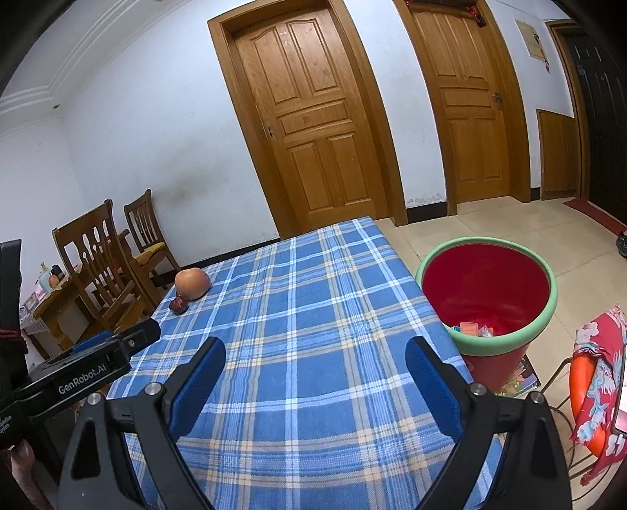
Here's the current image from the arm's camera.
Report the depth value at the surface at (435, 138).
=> 1.4 m
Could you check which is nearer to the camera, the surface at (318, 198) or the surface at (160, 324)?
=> The surface at (160, 324)
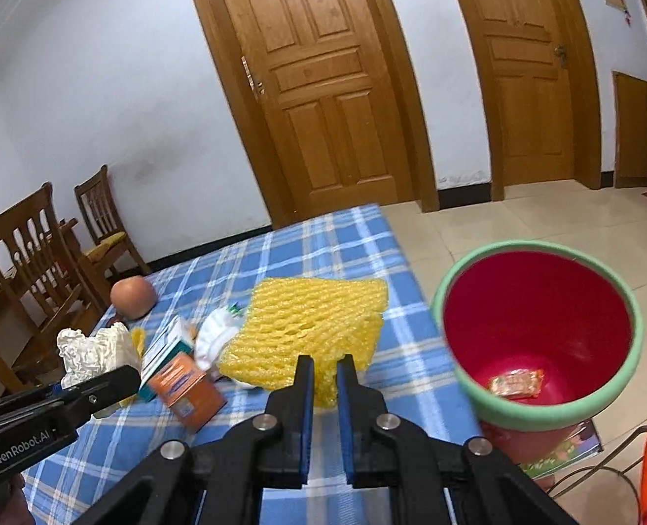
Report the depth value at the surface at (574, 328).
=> 0.3 m
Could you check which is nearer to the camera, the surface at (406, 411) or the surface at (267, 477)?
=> The surface at (267, 477)
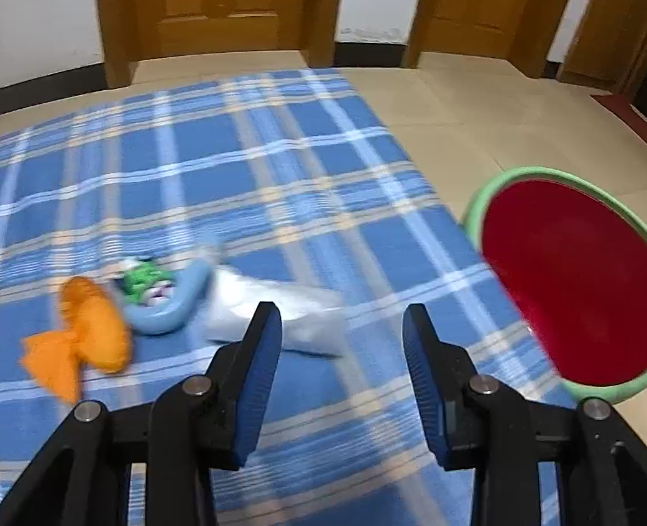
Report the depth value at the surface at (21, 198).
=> 0.2 m
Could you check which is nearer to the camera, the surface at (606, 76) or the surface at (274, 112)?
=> The surface at (274, 112)
